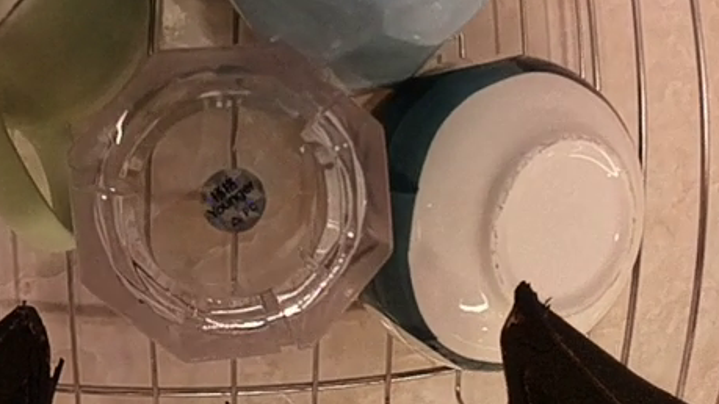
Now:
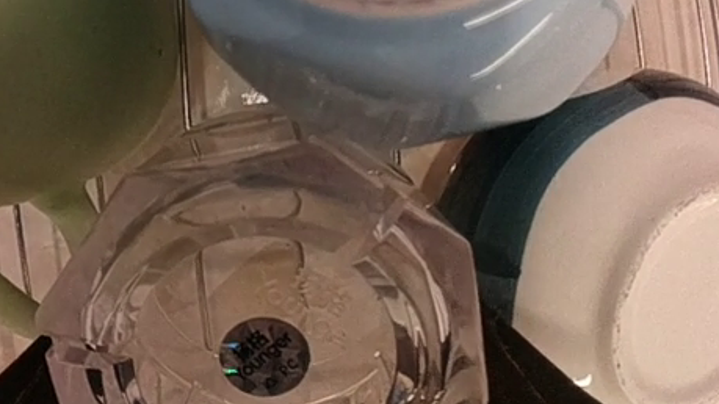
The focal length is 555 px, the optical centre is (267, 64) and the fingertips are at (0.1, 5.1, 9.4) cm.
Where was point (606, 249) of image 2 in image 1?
[486, 173]
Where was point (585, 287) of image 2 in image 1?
[468, 200]
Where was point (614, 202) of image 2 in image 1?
[492, 139]
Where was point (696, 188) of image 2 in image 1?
[557, 135]
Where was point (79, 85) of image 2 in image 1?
[106, 16]
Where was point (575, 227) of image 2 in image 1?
[461, 155]
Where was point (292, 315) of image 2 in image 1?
[254, 170]
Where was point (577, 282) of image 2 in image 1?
[462, 196]
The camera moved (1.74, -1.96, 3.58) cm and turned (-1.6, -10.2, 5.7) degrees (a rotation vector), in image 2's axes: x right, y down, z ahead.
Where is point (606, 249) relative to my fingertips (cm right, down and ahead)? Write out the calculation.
Match in image 1: (486, 173)
Lens distortion: too large to triangulate
Estimated depth ~ 9.6 cm
Right of the camera ~ 7.1 cm
Down from the camera ~ 3.9 cm
Offset = (right, down, depth) - fingertips = (7.1, 3.9, 9.6) - (0.1, 5.1, 9.4) = (7.0, -1.2, 0.2) cm
Between the fingers? no
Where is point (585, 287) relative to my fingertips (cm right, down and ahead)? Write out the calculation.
Match in image 1: (468, 200)
Lens distortion: too large to triangulate
Estimated depth ~ 9.6 cm
Right of the camera ~ 6.6 cm
Down from the camera ~ 4.7 cm
Offset = (right, down, depth) - fingertips = (6.6, 4.7, 9.6) - (0.1, 5.1, 9.4) = (6.5, -0.4, 0.2) cm
Between the fingers? no
